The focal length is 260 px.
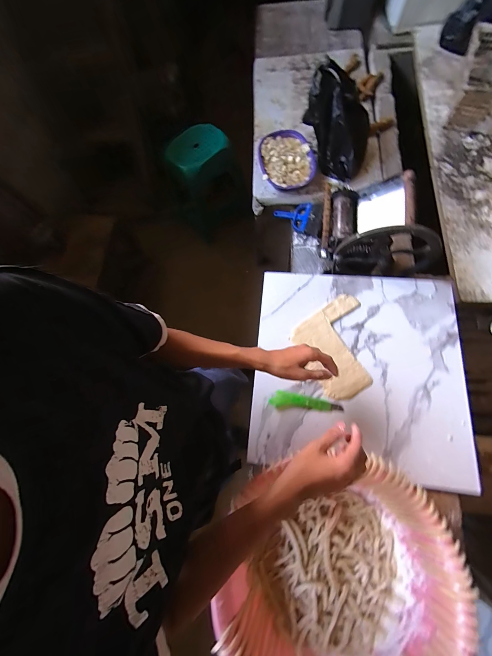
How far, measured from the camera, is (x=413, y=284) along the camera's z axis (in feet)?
2.30

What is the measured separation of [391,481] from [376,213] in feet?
2.38

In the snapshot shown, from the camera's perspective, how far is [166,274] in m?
1.91

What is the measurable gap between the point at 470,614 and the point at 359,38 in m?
2.36

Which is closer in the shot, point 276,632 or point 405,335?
point 276,632

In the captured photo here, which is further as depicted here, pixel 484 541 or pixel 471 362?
pixel 471 362

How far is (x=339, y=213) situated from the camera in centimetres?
76.9

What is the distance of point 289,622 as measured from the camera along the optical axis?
509mm

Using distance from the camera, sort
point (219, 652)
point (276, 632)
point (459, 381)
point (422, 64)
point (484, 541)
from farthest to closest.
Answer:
point (422, 64), point (484, 541), point (459, 381), point (276, 632), point (219, 652)

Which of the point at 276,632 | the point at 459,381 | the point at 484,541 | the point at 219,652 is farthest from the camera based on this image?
the point at 484,541

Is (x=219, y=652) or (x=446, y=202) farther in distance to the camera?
(x=446, y=202)

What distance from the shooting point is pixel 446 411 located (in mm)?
596

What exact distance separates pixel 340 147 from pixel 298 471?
1176mm

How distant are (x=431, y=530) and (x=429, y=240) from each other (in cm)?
63.2

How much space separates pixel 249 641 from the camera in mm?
446

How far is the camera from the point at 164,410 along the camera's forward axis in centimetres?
36.2

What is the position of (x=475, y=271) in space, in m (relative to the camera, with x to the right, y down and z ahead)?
(0.815, -0.199, 0.915)

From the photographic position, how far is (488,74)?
3.699ft

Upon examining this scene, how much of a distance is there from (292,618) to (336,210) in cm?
98.4

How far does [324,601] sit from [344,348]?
0.51 metres

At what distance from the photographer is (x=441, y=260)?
38.07 inches

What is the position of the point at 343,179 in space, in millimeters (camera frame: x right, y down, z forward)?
(416, -633, 1097)

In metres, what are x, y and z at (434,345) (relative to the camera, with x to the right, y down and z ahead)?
(0.472, 0.043, 0.645)
